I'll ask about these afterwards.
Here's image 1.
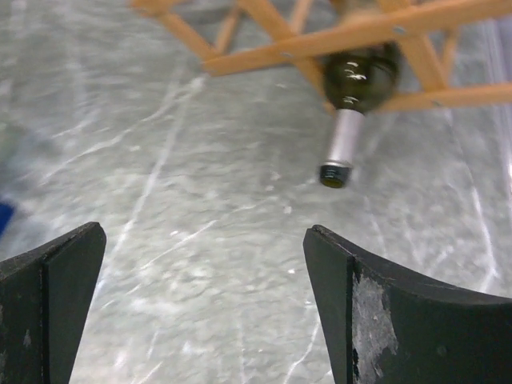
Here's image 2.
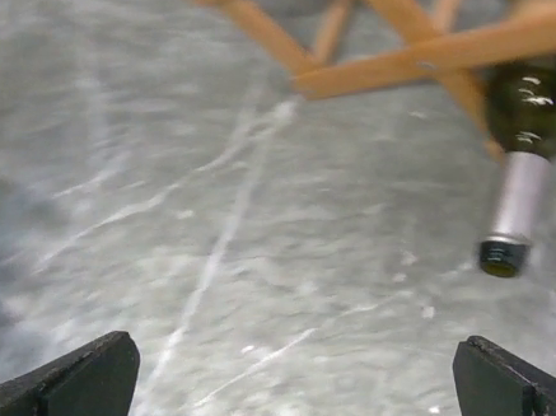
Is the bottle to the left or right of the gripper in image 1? right
